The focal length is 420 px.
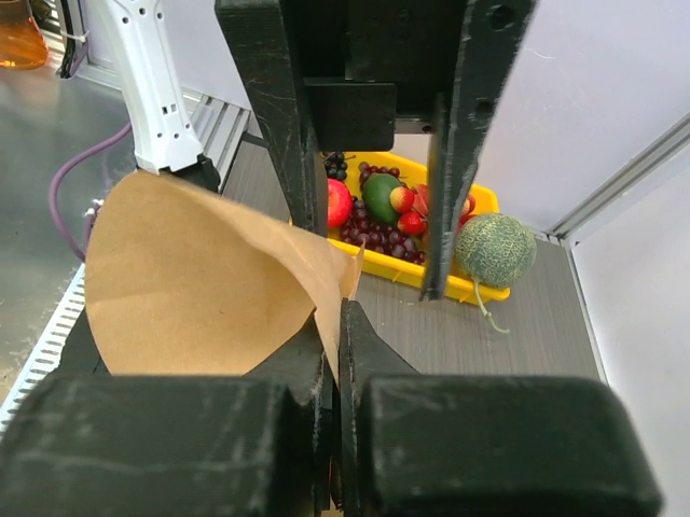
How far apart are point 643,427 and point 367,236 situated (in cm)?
53.9

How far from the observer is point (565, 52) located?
2.152 feet

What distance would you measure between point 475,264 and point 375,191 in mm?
193

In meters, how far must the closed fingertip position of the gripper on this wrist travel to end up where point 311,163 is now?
0.06

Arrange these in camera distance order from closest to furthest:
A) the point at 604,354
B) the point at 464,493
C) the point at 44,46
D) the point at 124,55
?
the point at 464,493 < the point at 124,55 < the point at 44,46 < the point at 604,354

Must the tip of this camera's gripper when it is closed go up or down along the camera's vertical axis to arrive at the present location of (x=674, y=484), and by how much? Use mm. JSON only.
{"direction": "down", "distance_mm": 309}

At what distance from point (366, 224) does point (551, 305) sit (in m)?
0.40

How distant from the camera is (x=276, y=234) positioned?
115 mm

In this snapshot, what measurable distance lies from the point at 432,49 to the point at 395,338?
520 millimetres

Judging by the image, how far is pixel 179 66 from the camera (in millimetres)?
743

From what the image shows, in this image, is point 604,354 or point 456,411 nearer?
point 456,411

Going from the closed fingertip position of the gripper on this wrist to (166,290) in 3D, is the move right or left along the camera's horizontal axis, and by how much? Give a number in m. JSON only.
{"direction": "left", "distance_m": 0.056}

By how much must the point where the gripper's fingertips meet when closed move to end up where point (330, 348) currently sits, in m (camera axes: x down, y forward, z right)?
(0.003, -0.054, -0.001)

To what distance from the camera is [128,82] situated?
41.8 centimetres

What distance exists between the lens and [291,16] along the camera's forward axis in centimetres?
14.7

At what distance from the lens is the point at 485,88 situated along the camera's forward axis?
142 millimetres

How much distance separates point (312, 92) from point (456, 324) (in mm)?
577

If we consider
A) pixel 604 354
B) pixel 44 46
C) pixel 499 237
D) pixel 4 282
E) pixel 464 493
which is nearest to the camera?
pixel 464 493

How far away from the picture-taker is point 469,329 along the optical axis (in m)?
0.69

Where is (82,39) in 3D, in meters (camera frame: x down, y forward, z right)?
(-0.361, 0.689, -0.436)

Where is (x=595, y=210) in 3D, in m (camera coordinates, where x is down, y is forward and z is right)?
(-0.100, 0.882, 0.525)

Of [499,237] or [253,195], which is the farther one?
[253,195]

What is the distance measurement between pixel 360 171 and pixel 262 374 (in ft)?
2.31

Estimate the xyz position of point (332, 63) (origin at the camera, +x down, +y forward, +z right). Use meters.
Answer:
(-0.079, 0.170, -0.006)

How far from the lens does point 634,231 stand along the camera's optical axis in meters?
0.79

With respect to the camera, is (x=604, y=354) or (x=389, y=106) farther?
(x=604, y=354)

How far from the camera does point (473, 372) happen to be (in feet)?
2.13
